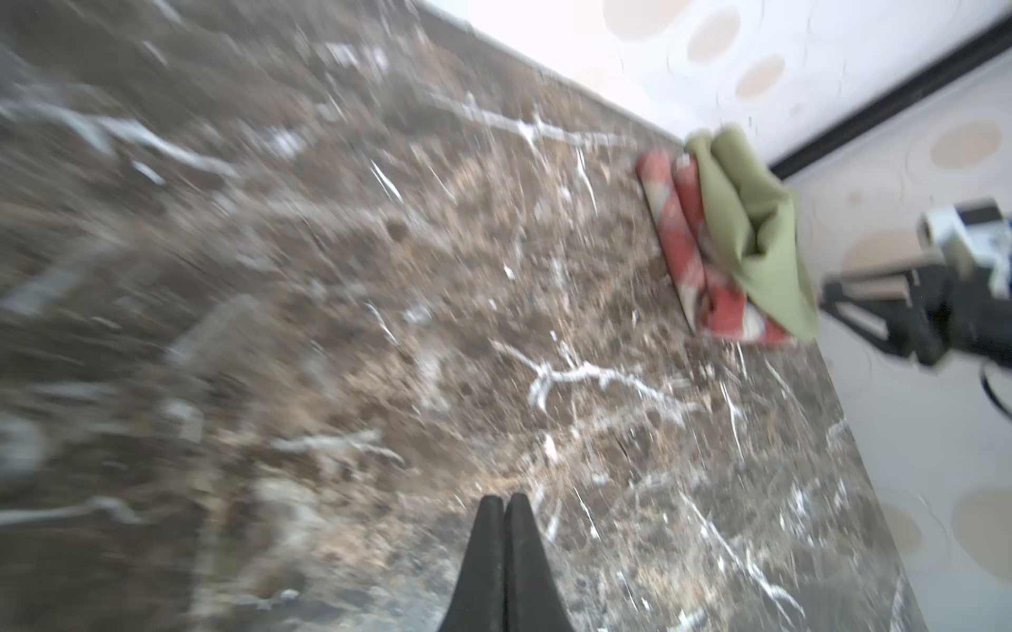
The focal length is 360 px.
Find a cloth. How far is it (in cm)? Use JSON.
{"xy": [722, 314], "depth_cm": 34.1}
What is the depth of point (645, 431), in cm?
29.0
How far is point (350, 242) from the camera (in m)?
0.215
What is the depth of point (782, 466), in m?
0.377
